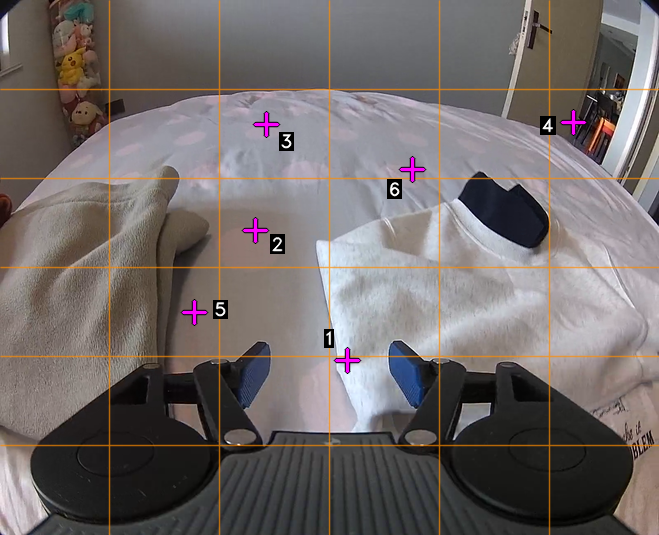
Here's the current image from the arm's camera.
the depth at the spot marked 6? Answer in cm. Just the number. 48.4
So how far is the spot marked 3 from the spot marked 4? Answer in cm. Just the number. 222.4
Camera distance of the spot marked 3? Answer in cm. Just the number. 58.6
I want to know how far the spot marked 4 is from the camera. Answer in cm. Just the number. 147.4
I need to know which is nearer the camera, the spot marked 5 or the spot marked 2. spot marked 5
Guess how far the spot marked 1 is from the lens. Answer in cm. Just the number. 23.0
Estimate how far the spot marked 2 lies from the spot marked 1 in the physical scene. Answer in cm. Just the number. 19.1
